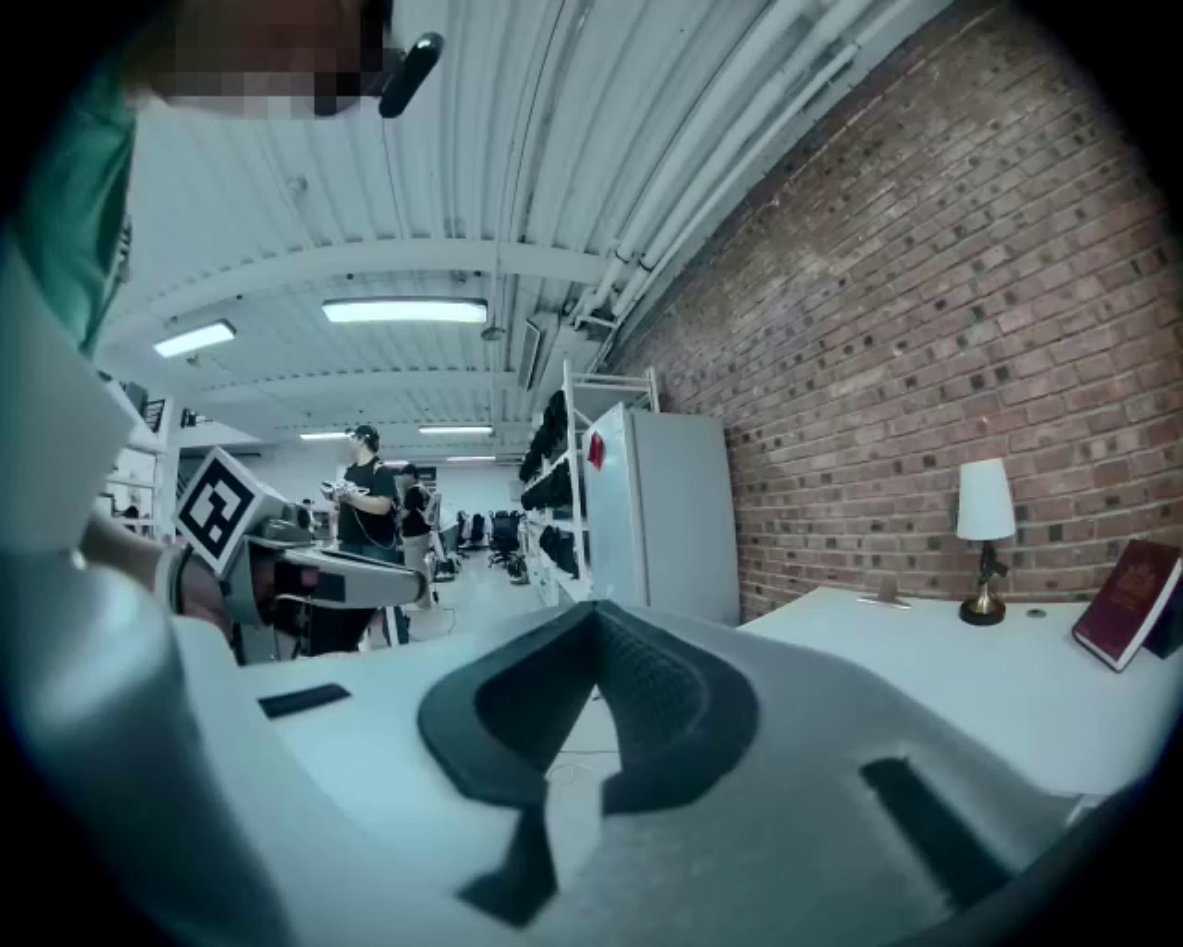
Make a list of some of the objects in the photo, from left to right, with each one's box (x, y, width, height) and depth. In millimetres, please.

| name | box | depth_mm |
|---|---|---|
| white metal shelf | [527, 361, 133, 244] | 1780 |
| white refrigerator | [580, 405, 159, 220] | 1069 |

